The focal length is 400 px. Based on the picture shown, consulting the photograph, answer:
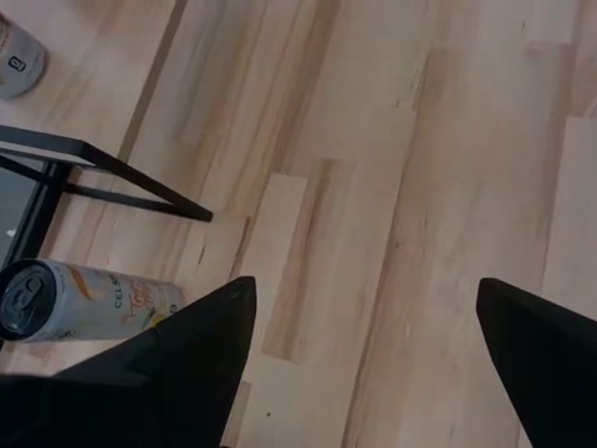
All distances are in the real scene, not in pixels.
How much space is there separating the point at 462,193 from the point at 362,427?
9.03 inches

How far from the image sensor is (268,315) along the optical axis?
1.286 ft

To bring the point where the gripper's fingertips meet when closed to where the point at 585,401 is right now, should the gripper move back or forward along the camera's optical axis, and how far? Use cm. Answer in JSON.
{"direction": "back", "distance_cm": 4.4}

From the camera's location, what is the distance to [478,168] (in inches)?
14.51

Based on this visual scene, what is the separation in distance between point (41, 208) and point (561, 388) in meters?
0.53

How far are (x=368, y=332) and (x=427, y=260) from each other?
85mm

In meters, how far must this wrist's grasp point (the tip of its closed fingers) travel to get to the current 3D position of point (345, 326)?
0.27

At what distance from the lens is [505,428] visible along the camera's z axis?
0.31m

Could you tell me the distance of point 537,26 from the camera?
1.266 feet

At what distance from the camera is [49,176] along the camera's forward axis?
483 mm

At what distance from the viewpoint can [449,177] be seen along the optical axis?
1.228ft

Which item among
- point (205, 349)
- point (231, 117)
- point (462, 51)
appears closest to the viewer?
point (205, 349)

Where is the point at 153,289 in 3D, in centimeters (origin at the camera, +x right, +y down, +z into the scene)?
(-13.1, 5.9, 37.7)

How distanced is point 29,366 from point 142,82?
0.34 m

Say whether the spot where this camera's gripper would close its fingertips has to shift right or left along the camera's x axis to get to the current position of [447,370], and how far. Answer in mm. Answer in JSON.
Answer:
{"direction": "right", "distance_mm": 109}

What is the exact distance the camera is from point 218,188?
1.450ft

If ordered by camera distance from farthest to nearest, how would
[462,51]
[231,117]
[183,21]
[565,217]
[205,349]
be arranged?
[183,21] > [231,117] > [462,51] > [565,217] > [205,349]

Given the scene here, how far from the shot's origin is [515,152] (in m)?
0.36

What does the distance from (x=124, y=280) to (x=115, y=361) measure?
1.000 feet

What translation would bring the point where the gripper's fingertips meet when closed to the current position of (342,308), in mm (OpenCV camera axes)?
(22, 58, 265)

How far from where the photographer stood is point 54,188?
489mm

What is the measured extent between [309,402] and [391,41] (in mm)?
375

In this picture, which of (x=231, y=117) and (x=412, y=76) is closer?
(x=412, y=76)

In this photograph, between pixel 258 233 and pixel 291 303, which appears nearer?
pixel 291 303

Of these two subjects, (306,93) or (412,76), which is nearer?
(412,76)

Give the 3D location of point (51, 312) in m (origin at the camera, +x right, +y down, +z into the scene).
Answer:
(-0.161, 0.058, 0.276)

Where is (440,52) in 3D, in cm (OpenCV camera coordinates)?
(14.9, -17.9, 40.8)
